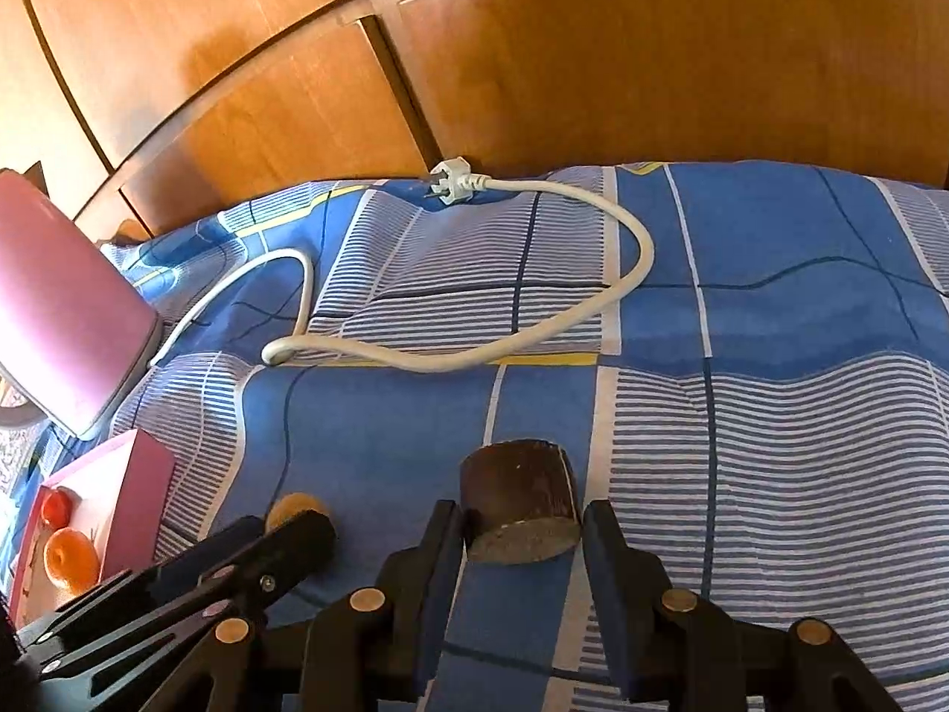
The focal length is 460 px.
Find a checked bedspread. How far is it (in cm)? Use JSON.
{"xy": [830, 437], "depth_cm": 12.3}
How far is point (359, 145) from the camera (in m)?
0.287
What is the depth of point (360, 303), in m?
0.238
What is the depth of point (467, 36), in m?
0.215
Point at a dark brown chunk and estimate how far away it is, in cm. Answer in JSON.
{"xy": [519, 500], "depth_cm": 11.5}
